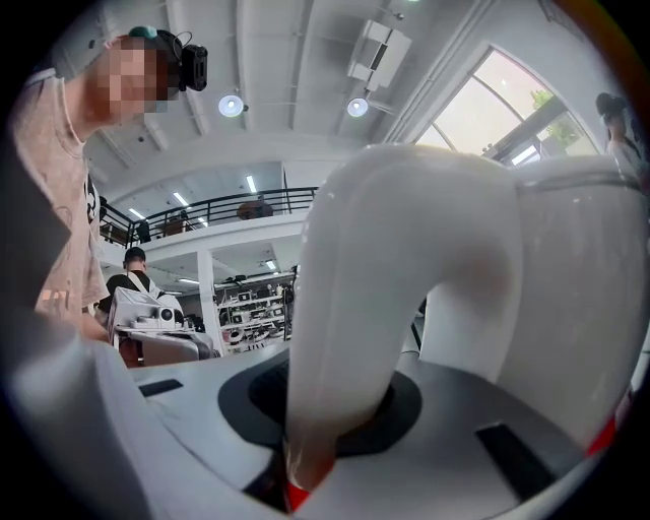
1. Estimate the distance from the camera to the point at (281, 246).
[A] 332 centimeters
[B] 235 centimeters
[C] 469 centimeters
[A]
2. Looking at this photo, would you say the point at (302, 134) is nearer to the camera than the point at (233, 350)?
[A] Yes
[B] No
[B]
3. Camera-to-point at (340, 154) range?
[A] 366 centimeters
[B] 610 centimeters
[A]
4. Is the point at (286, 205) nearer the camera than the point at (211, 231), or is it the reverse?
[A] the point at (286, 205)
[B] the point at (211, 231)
[B]
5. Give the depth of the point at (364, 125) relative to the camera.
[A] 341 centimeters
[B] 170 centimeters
[A]
